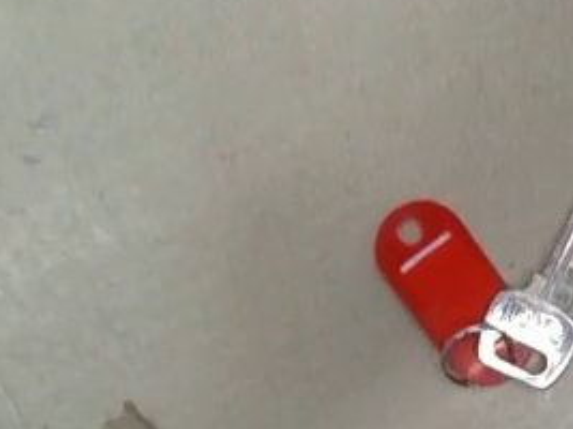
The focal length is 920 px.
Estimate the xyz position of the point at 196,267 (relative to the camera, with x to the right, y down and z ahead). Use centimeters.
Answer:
(-1.9, 1.2, 21.6)

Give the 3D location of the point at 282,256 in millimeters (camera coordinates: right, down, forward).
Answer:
(0, 10, 215)

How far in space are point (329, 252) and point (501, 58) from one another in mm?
59

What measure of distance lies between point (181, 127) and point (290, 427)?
0.072 meters

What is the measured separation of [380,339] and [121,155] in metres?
0.069

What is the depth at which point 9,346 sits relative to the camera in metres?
0.217

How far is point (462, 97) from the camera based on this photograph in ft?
0.698

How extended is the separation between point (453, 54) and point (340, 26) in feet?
0.085

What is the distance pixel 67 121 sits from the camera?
215 millimetres

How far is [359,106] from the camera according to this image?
0.700 ft

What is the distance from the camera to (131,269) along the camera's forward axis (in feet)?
0.707

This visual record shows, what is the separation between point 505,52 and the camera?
212 mm

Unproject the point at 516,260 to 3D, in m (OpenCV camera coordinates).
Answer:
(0.054, 0.010, 0.214)

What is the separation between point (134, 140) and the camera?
214 mm

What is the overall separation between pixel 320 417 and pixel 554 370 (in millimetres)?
57

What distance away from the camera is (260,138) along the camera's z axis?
214mm

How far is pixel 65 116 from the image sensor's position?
8.44 inches

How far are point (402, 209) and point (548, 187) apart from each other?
3.5cm
